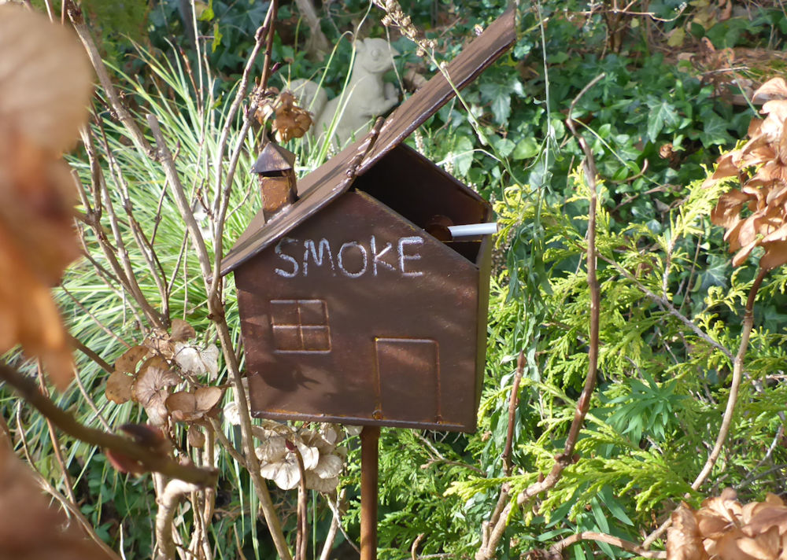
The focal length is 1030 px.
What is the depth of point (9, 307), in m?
0.315
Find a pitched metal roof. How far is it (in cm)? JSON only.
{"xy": [384, 142], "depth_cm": 60.9}
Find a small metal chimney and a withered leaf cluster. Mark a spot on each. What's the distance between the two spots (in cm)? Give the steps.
Small metal chimney: pixel (275, 178), depth: about 67.6 cm
Withered leaf cluster: pixel (166, 377), depth: about 65.0 cm
Gap across the image: about 14.4 cm
Depth gap = 67.6 - 65.0 = 2.6 cm
Straight-line distance = sqrt(gap across the image^2 + depth gap^2) = sqrt(14.4^2 + 2.6^2) = 14.6 cm
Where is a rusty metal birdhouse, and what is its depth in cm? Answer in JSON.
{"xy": [370, 278], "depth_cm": 65.4}
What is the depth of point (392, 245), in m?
0.642
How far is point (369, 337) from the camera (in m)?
0.673
